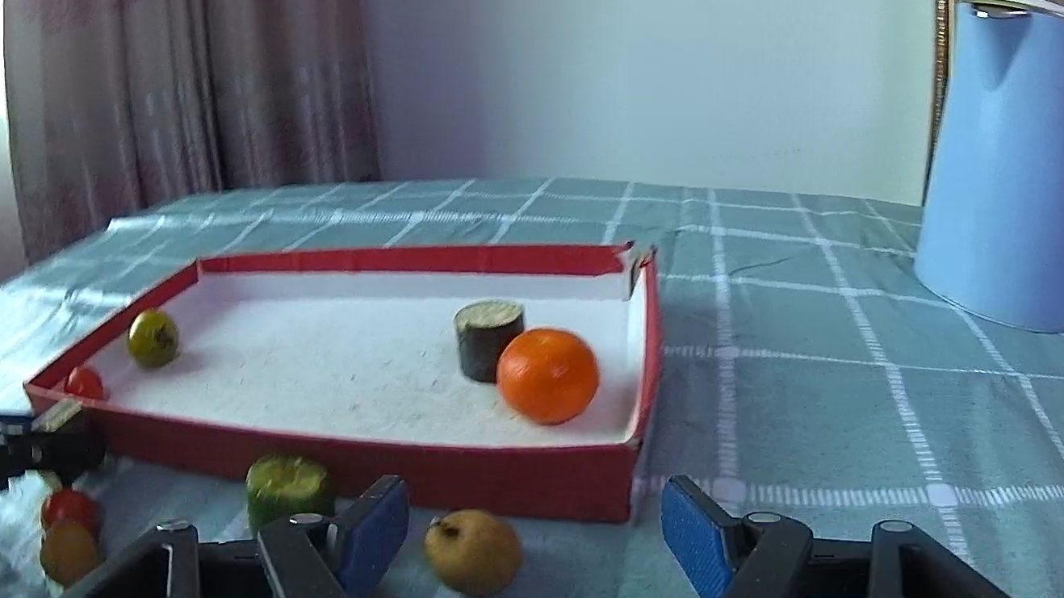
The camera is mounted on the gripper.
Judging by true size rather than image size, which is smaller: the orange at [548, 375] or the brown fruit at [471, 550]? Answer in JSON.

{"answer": "brown fruit"}

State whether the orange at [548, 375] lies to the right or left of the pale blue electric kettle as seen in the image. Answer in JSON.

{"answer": "left"}

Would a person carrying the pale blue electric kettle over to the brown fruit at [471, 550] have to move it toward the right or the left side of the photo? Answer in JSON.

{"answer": "left"}

